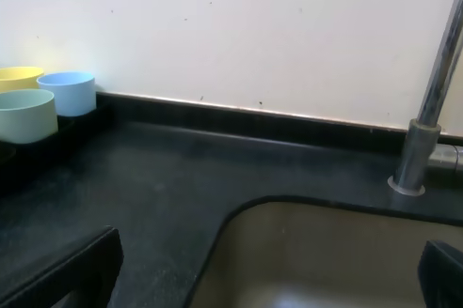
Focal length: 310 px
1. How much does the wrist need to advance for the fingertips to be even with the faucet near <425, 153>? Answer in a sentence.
The along-axis distance from the fingertips to the faucet near <425, 153> works out to 24.6 centimeters.
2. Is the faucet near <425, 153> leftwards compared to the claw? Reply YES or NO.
NO.
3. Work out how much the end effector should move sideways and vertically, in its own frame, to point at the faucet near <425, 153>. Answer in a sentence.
To line the gripper up with the faucet near <425, 153> in its own frame, it should move 17.8 centimeters right and 10.7 centimeters down.
